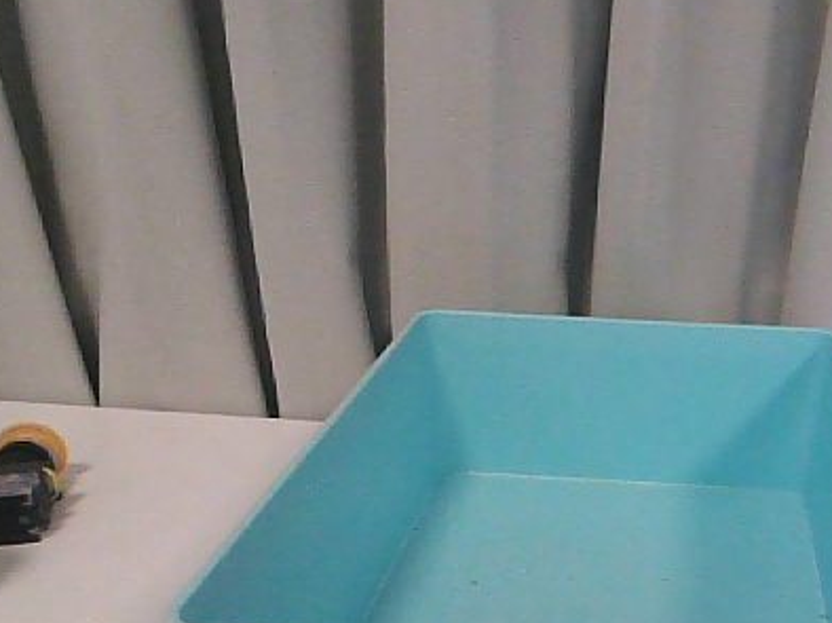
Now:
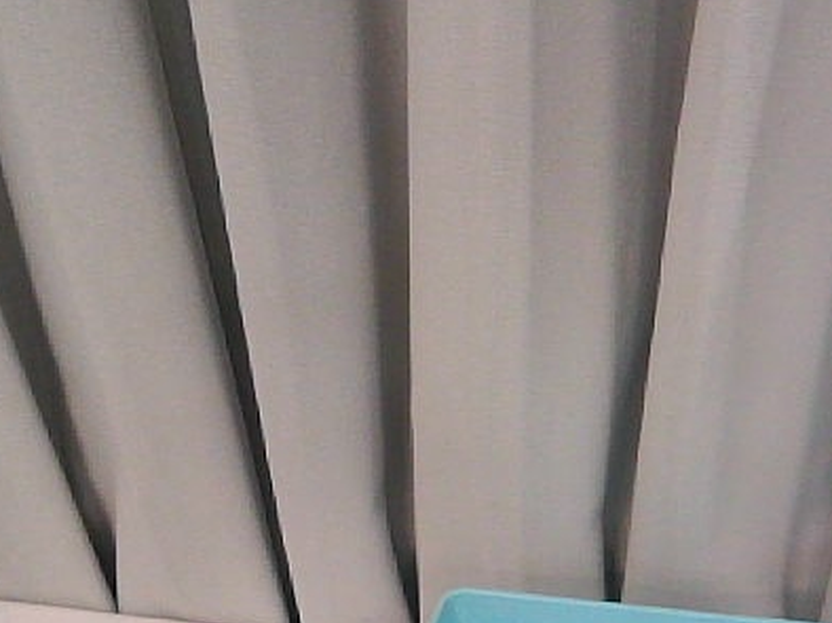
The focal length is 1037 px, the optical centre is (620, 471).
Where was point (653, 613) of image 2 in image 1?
[616, 324]
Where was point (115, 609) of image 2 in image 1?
[96, 403]
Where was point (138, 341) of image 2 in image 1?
[128, 84]
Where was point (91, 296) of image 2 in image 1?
[86, 34]
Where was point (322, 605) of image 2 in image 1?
[299, 386]
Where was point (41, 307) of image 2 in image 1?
[36, 70]
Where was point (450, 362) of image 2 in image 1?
[421, 87]
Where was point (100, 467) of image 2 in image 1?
[86, 245]
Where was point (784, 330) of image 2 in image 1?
[727, 44]
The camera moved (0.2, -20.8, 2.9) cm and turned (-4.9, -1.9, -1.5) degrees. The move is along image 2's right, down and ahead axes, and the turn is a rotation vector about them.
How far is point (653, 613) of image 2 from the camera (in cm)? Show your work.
In image 1: (616, 324)
Lens distortion: small
With the camera's turn undone = (616, 324) rotated by (4.9, 1.9, 1.5) degrees = (656, 233)
Disparity in y = 233 − 613 = -380 px
Pixels from centre = 233 − 471 = -238 px
Depth = (focal length × move down − pixels from centre × move ahead) ÷ disparity = (1037 × (-20.8) − (-238) × 2.9) ÷ (-380) = (-21569.6 − (-690.2)) ÷ (-380) = -20879.4 ÷ (-380) = 54.9 cm
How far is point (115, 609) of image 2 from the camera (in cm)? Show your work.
In image 1: (96, 403)
Lens distortion: small
With the camera's turn undone = (96, 403) rotated by (4.9, 1.9, 1.5) degrees = (137, 302)
Disparity in y = 302 − 609 = -307 px
Pixels from centre = 302 − 471 = -169 px
Depth = (focal length × move down − pixels from centre × move ahead) ÷ disparity = (1037 × (-20.8) − (-169) × 2.9) ÷ (-307) = (-21569.6 − (-490.1)) ÷ (-307) = -21079.5 ÷ (-307) = 68.7 cm
